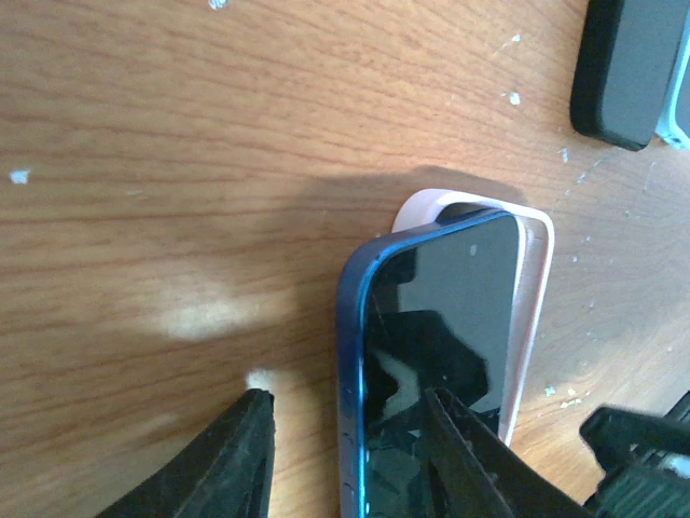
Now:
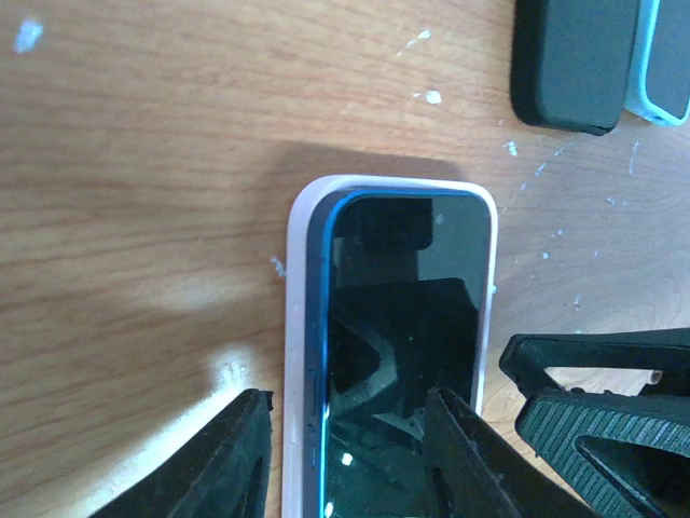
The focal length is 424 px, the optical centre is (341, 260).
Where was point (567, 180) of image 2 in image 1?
[600, 190]
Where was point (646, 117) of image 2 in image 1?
[666, 138]
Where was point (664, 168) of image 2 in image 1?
[670, 188]
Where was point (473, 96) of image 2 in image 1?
[543, 102]
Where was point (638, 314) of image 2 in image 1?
[634, 322]
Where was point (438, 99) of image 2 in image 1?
[517, 101]
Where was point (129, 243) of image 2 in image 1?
[270, 207]
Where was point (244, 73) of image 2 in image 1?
[379, 55]
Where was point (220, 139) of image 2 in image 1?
[353, 116]
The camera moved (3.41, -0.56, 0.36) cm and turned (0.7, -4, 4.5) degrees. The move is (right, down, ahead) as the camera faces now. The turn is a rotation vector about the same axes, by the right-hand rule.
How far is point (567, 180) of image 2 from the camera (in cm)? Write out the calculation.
Match in image 1: (600, 190)
Lens distortion: small
Without the rotation = (600, 190) rotated by (-0.7, 4, -4.5) degrees = (635, 170)
Parallax in x = 635 − 567 = 68 px
Pixels from centre = 635 − 341 = 294 px
Depth = (focal length × move right − pixels from centre × move ahead) ÷ parallax = (424 × 3.41 − 294 × 0.36) ÷ 68 = (1445.84 − 105.84) ÷ 68 = 1340 ÷ 68 = 19.7 cm
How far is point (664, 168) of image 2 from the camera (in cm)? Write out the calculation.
Match in image 1: (670, 188)
Lens distortion: small
Without the rotation = (670, 188) rotated by (-0.7, 4, -4.5) degrees = (712, 161)
Parallax in x = 712 − 664 = 48 px
Pixels from centre = 712 − 341 = 371 px
Depth = (focal length × move right − pixels from centre × move ahead) ÷ parallax = (424 × 3.41 − 371 × 0.36) ÷ 48 = (1445.84 − 133.56) ÷ 48 = 1312.28 ÷ 48 = 27.3 cm
